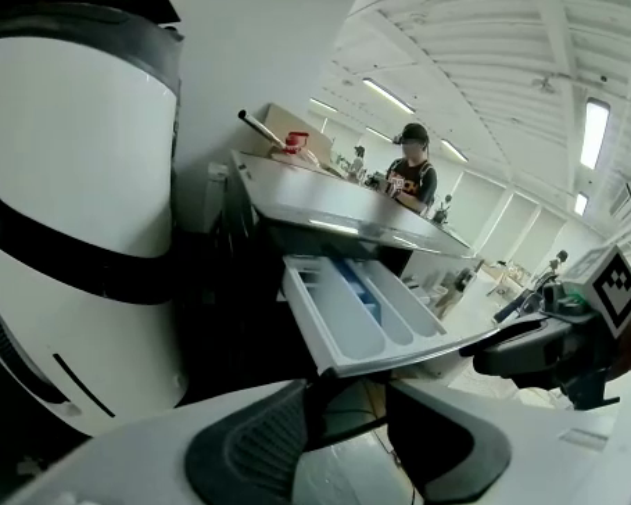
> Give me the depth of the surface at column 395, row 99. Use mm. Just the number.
3184
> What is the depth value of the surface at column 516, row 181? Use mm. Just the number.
3731
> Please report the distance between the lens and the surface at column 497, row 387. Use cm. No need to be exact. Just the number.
142
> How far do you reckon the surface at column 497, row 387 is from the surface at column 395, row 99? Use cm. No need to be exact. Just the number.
458
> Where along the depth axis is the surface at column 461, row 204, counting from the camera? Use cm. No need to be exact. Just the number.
502
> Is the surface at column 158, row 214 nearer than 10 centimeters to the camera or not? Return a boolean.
False
